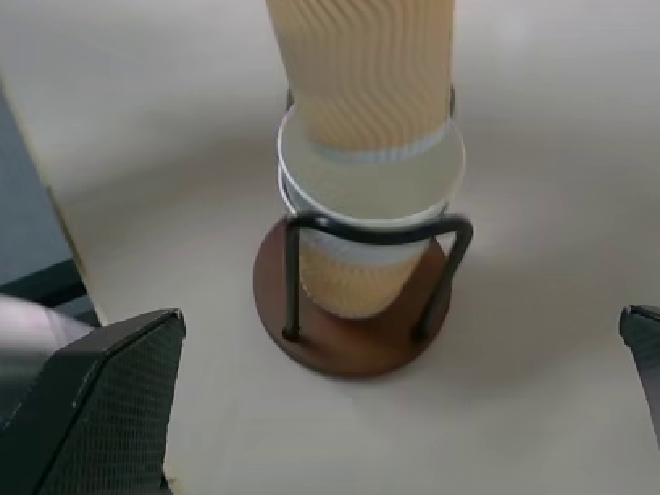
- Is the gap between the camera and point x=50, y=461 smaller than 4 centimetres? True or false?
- false
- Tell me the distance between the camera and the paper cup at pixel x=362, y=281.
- approximately 27.9 centimetres
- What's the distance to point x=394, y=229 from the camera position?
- approximately 23.0 centimetres
